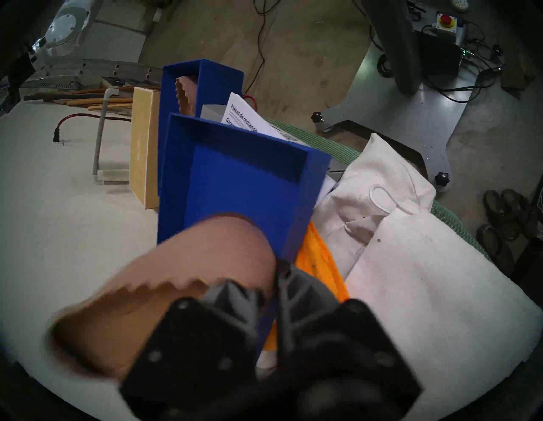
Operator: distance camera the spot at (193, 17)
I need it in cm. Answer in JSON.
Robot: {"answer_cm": 202.5}
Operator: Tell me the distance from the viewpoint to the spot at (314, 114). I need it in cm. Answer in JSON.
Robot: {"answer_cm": 104.9}
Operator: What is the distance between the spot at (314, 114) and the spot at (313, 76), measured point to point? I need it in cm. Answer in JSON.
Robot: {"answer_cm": 35.2}
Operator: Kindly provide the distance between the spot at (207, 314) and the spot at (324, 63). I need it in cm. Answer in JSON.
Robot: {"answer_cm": 144.7}
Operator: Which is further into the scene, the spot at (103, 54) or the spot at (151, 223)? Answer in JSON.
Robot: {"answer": "spot at (103, 54)"}
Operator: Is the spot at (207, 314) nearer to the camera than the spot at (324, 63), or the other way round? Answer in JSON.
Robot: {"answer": "spot at (207, 314)"}
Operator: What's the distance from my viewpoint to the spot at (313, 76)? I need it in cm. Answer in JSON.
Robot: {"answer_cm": 119.4}
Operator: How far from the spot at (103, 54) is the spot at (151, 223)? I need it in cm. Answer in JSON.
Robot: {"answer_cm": 409.2}
